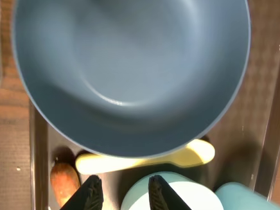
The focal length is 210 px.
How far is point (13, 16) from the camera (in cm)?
14.8
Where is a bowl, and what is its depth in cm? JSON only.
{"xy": [202, 203], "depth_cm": 22.1}
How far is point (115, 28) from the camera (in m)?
0.21
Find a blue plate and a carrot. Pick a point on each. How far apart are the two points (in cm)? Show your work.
Blue plate: at (128, 67), depth ~ 22.0 cm
Carrot: at (65, 179), depth ~ 20.5 cm
Gap across the image ~ 12.9 cm
Depth gap = 22.0 - 20.5 = 1.5 cm
Total distance = sqrt(gap across the image**2 + depth gap**2) = sqrt(12.9**2 + 1.5**2) = 13.0 cm
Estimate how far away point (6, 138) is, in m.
0.21
